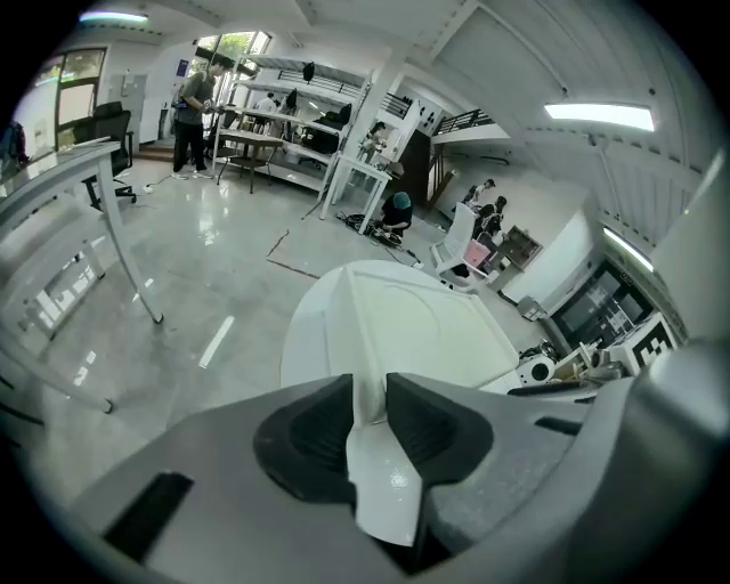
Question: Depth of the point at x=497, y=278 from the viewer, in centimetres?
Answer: roughly 303.6 centimetres

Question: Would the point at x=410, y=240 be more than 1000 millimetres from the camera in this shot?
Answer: yes

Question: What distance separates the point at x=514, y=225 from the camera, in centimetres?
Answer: roughly 311.1 centimetres

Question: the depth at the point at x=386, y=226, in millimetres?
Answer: roughly 2291 millimetres

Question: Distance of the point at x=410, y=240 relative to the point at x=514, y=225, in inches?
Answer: roughly 110.4 inches

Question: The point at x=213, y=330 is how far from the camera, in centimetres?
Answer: roughly 67.1 centimetres

